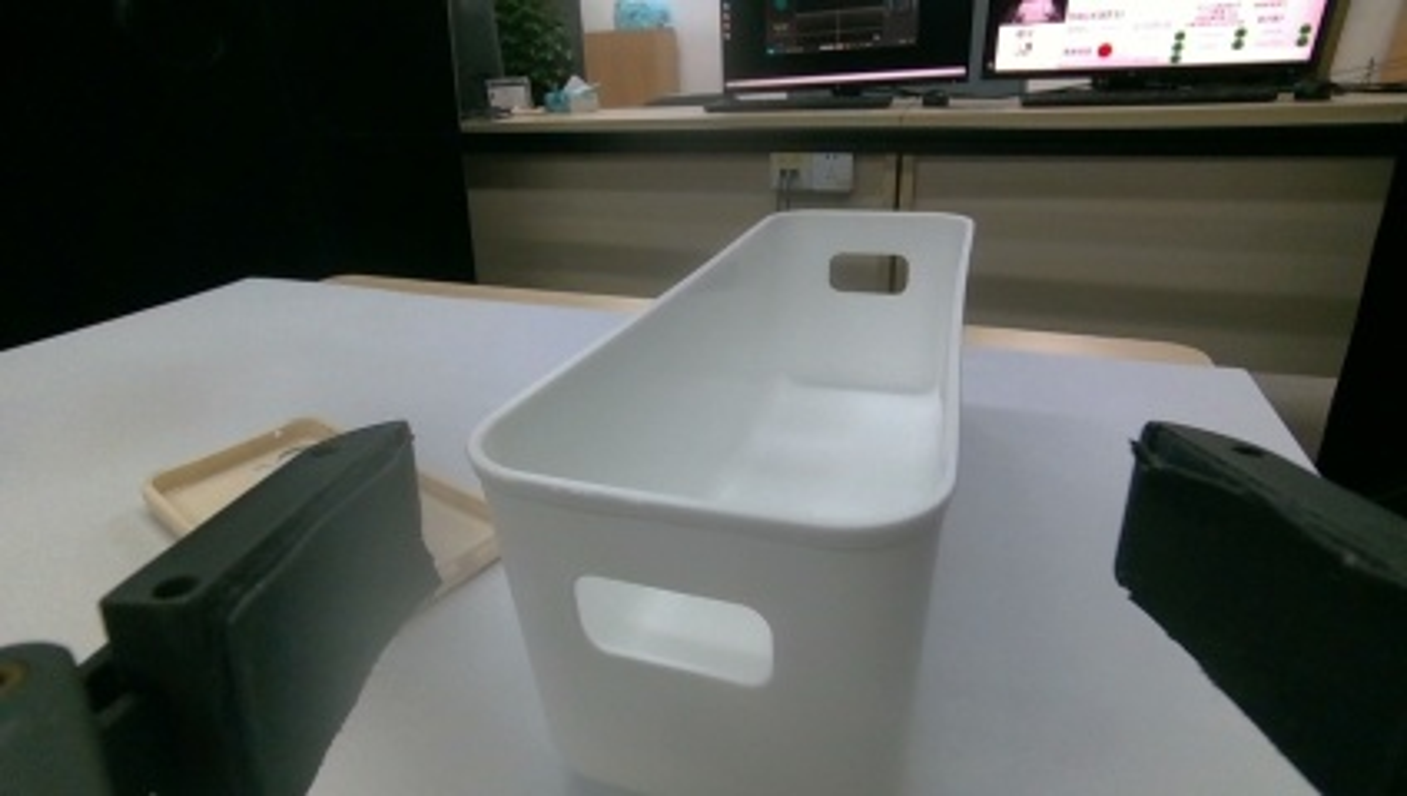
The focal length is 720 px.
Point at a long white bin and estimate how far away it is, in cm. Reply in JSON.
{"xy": [715, 472], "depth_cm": 30.9}
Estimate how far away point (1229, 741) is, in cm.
19.2
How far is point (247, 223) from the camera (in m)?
1.540
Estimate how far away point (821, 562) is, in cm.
12.4
